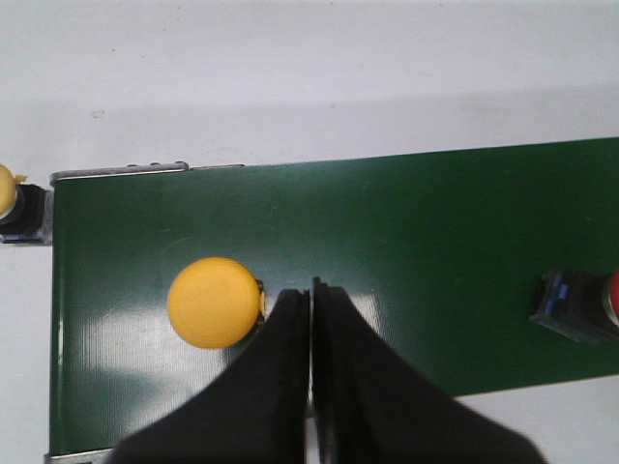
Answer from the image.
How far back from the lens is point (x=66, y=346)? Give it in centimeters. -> approx. 25.6 centimeters
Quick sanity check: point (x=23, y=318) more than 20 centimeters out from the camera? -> yes
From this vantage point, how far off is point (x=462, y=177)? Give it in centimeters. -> approx. 29.7 centimeters
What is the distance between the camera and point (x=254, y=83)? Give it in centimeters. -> approx. 37.6 centimeters
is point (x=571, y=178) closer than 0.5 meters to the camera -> yes
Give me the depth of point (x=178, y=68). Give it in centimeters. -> approx. 37.4 centimeters
